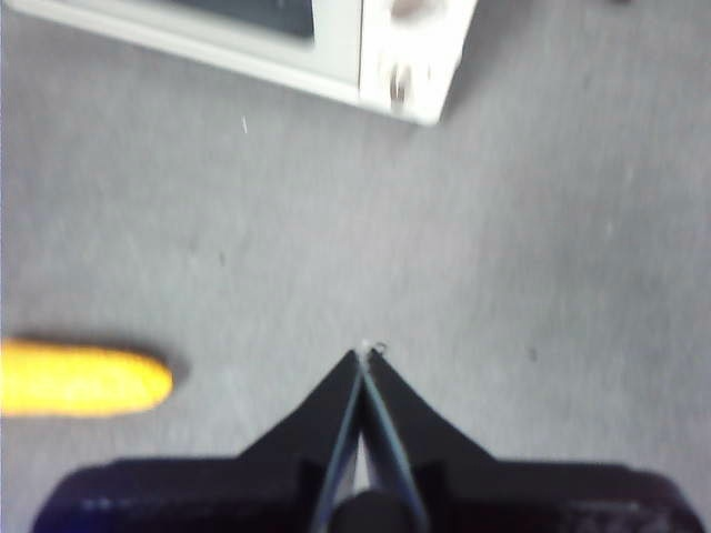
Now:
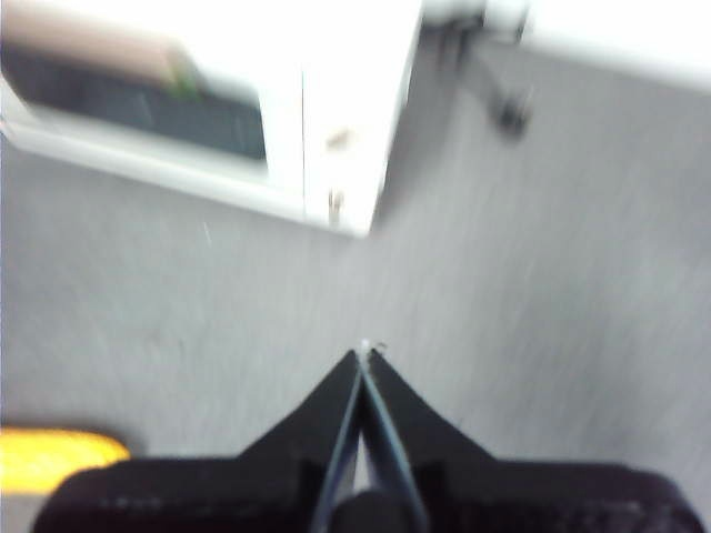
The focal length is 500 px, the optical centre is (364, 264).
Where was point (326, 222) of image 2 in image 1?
[385, 109]
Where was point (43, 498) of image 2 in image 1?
[84, 416]
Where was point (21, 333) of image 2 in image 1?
[45, 236]
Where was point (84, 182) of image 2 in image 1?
[99, 55]
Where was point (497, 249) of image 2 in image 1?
[592, 148]
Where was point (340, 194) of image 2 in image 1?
[405, 78]
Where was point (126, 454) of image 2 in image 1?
[167, 378]
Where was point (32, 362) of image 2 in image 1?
[60, 269]
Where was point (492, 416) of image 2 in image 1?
[571, 349]
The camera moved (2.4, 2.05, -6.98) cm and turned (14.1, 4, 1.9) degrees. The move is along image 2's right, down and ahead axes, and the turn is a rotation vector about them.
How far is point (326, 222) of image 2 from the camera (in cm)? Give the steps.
Match in image 1: (385, 109)
Lens distortion: small
With the camera's turn undone = (385, 109) rotated by (-14.1, -4, -1.9) degrees = (347, 237)
Shift in x = 347 - 326 = 21 px
Pixels from centre = 347 - 364 = -17 px
Depth = (focal length * move right - pixels from centre * move ahead) / shift = (500 * 2.4 - (-17) * (-6.98)) / 21 = (1200 - 118.66) / 21 = 1081.34 / 21 = 51.5 cm
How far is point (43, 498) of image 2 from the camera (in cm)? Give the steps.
Match in image 1: (84, 416)
Lens distortion: small
With the camera's turn undone = (84, 416) rotated by (-14.1, -4, -1.9) degrees = (6, 588)
Shift in y = 588 - 498 = 90 px
Pixels from centre = 588 - 264 = 324 px
Depth = (focal length * move down - pixels from centre * move ahead) / shift = (500 * 2.05 - 324 * (-6.98)) / 90 = (1025 - (-2261.52)) / 90 = 3286.52 / 90 = 36.5 cm
